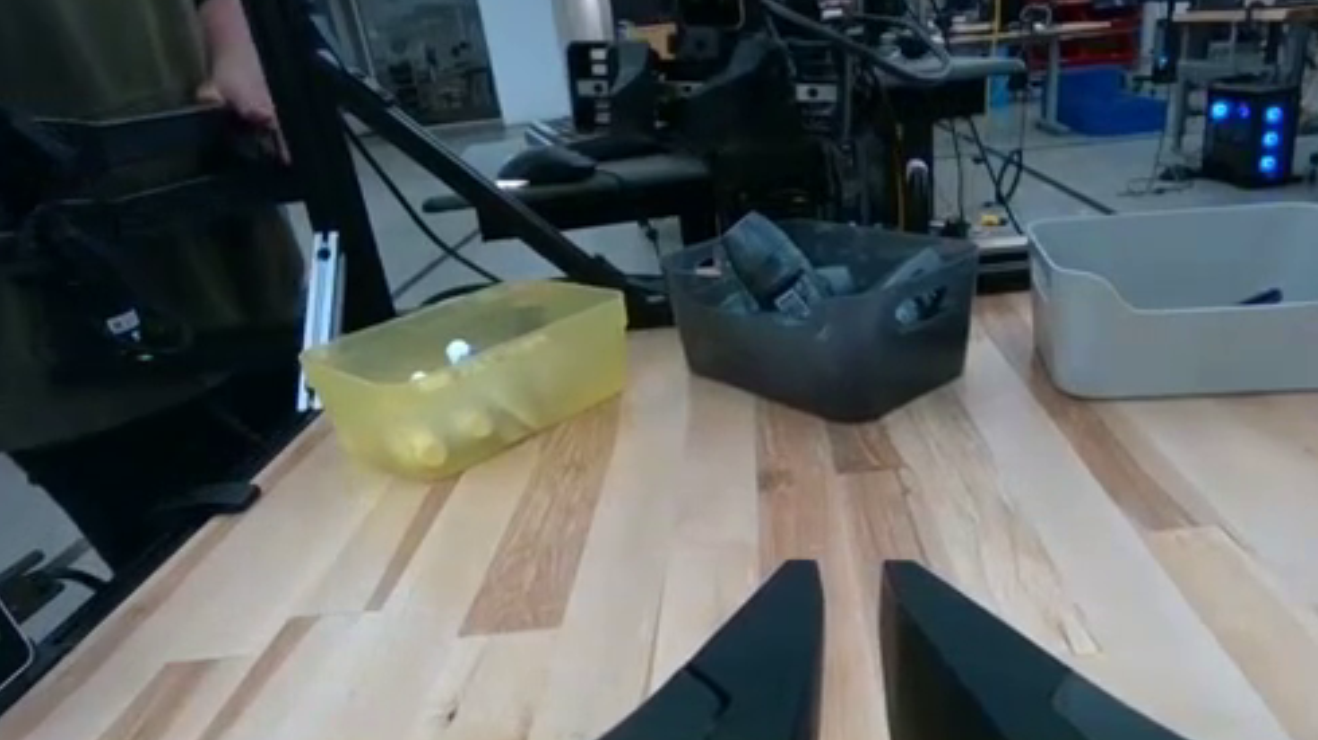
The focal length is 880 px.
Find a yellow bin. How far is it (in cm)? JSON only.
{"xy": [463, 375], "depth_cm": 51.5}
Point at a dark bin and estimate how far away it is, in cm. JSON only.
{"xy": [840, 361], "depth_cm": 51.5}
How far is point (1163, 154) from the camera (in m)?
5.07
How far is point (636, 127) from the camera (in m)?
0.54
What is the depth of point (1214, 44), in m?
4.73
